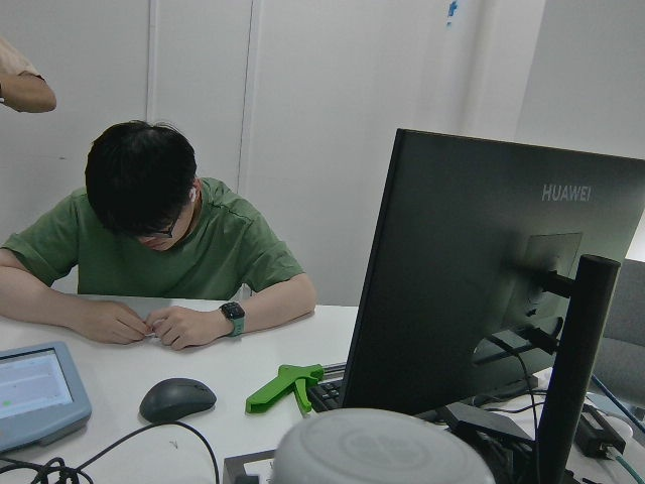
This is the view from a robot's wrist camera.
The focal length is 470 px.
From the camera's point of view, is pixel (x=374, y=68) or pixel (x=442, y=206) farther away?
Pixel (x=374, y=68).
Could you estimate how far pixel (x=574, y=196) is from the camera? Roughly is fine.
56 cm.
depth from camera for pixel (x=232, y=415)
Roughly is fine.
70 cm.
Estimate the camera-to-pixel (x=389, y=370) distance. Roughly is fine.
49 cm.
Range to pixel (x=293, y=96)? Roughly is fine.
215 cm.
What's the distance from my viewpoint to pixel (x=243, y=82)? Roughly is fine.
209 cm.
